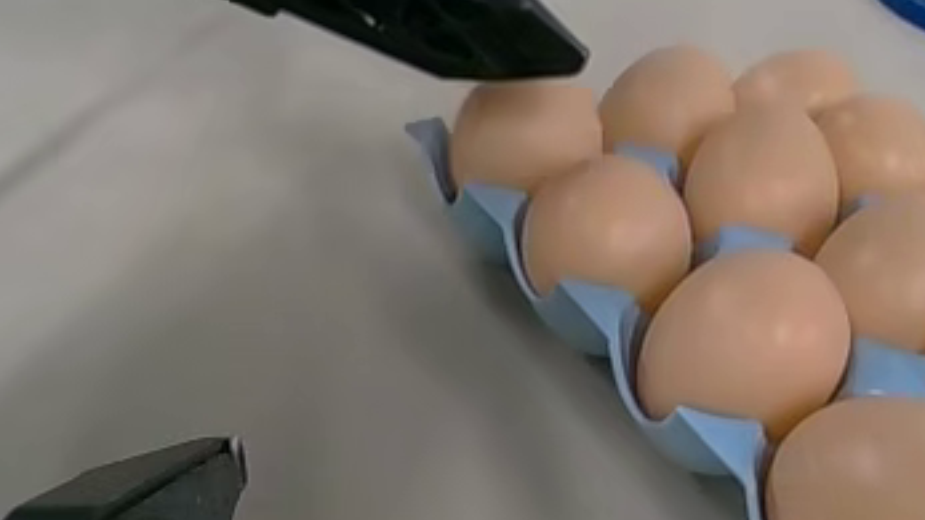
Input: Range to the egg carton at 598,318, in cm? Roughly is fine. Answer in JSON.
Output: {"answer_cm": 23}
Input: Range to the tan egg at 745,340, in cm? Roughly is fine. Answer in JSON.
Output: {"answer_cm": 22}
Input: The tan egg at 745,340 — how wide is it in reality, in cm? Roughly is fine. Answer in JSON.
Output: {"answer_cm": 4}
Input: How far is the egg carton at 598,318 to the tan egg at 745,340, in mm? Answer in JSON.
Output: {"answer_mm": 34}
